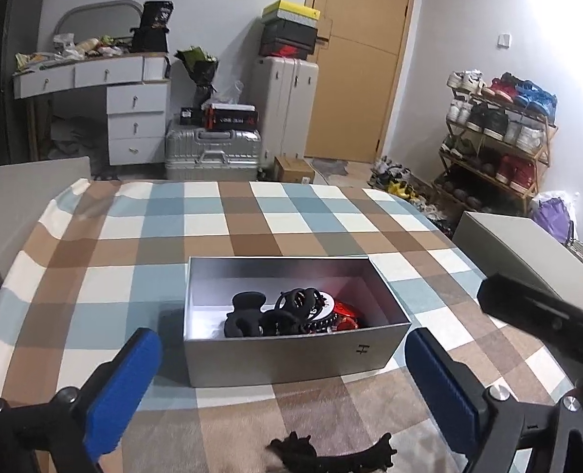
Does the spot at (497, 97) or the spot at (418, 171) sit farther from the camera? spot at (418, 171)
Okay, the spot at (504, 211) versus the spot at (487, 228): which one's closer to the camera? spot at (487, 228)
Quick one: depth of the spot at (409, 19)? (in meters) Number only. 1.87
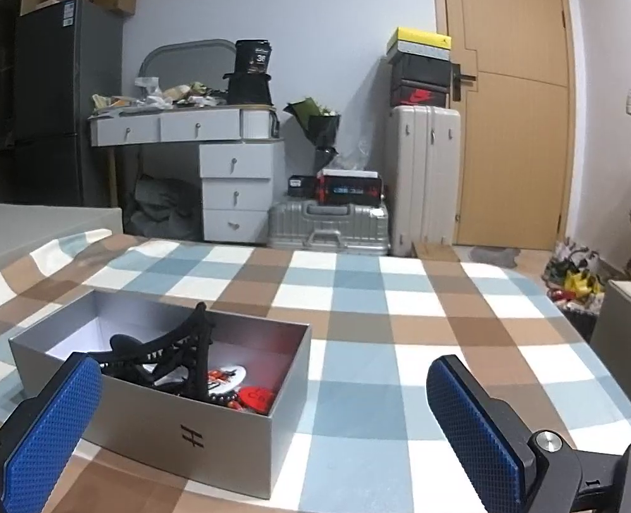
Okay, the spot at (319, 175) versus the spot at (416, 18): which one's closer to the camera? spot at (319, 175)
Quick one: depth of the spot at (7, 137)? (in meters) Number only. 1.76
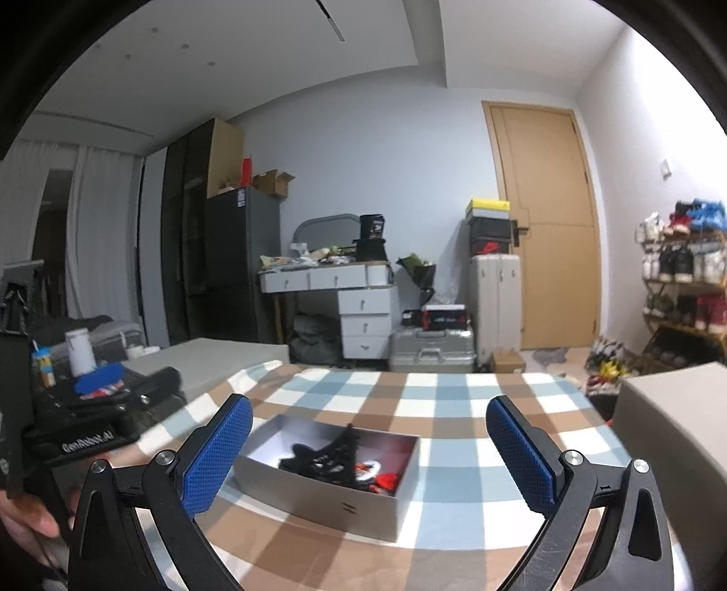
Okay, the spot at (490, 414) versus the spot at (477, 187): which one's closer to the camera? spot at (490, 414)
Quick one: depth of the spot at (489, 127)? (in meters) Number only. 1.79
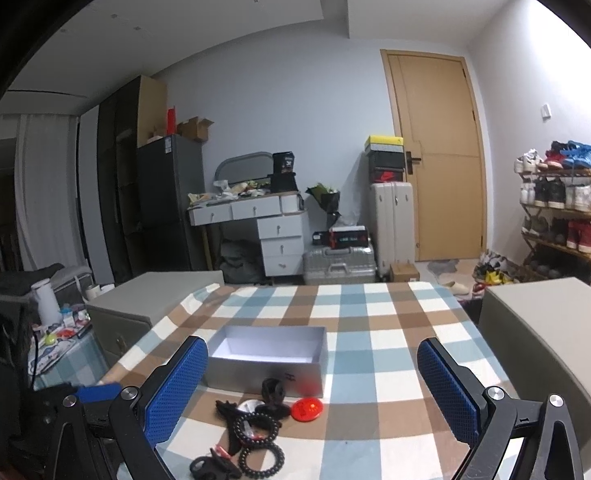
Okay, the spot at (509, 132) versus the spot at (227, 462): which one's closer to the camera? spot at (227, 462)
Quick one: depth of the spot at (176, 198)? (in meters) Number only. 1.98
